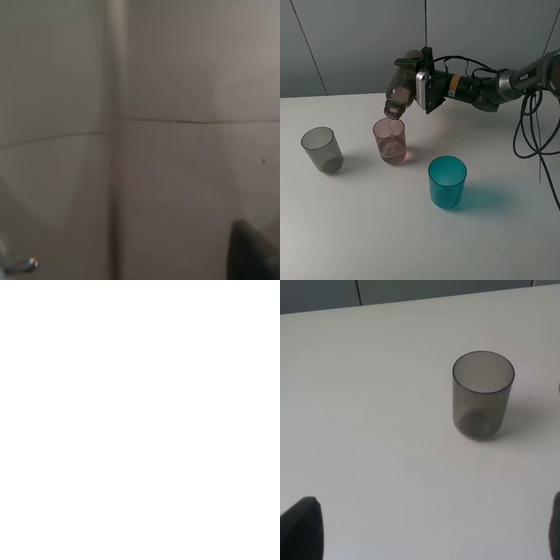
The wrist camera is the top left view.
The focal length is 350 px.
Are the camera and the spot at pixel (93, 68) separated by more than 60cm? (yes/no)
No.
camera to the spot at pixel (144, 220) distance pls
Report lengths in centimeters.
About 30.5cm.
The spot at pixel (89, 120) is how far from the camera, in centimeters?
About 32.5cm.
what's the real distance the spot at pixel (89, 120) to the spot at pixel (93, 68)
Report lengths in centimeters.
About 4.9cm.
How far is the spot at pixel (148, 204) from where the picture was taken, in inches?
About 12.1in.
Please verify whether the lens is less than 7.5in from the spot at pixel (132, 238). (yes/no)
No.
